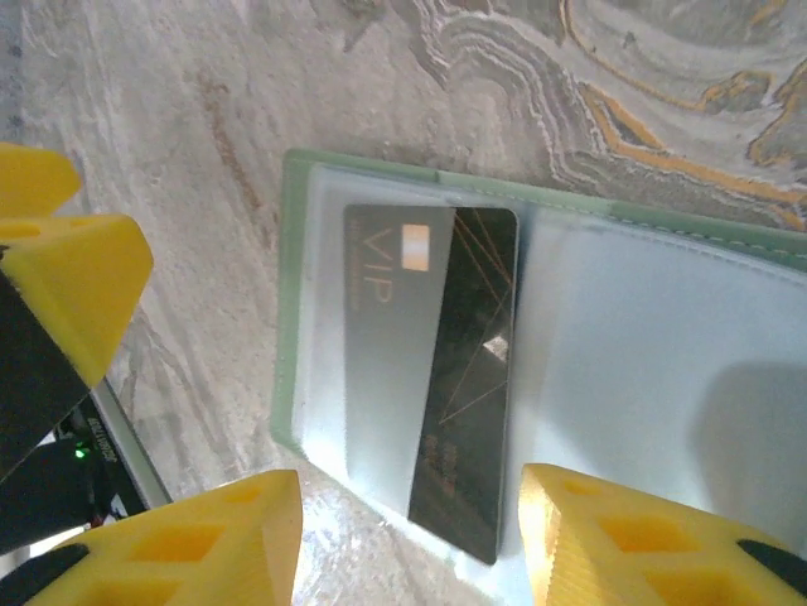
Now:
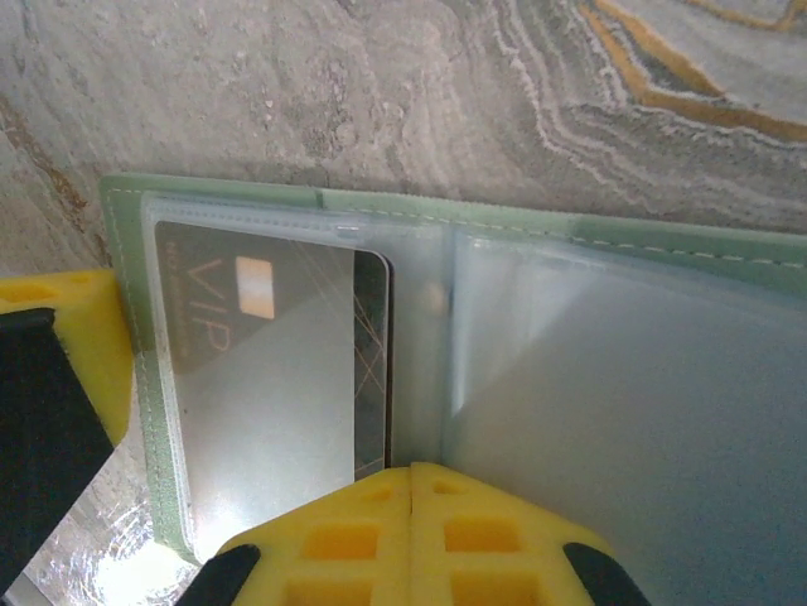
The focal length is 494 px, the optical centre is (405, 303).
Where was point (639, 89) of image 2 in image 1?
[614, 143]
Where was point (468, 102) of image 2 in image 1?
[509, 147]
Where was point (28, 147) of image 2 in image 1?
[232, 165]
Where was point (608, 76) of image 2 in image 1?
[595, 134]
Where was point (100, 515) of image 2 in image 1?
[227, 441]
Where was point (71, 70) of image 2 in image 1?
[269, 117]
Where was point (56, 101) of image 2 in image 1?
[255, 136]
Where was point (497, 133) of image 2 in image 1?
[525, 168]
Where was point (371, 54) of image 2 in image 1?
[453, 114]
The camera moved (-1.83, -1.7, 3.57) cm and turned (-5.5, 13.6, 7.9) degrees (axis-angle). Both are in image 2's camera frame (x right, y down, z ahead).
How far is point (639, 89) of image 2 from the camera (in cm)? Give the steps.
Same point in image 1: (614, 143)
Lens distortion: small
Corrected for the turn = (614, 143) rotated by (5.5, -13.6, -7.9) degrees = (466, 82)
Parallax in x = 466 - 639 = -173 px
Pixels from centre = 466 - 405 = 61 px
Depth = (focal length · move right - pixels from centre · move ahead) / parallax = (494 · (-1.83) - 61 · 3.57) / (-173) = (-904.02 - 217.77) / (-173) = -1121.79 / (-173) = 6.5 cm
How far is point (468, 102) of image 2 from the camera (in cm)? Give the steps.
Same point in image 1: (509, 147)
Lens distortion: small
Corrected for the turn = (509, 147) rotated by (5.5, -13.6, -7.9) degrees = (366, 91)
Parallax in x = 366 - 468 = -102 px
Pixels from centre = 366 - 405 = -39 px
Depth = (focal length · move right - pixels from centre · move ahead) / parallax = (494 · (-1.83) - (-39) · 3.57) / (-102) = (-904.02 - (-139.23)) / (-102) = -764.79 / (-102) = 7.5 cm
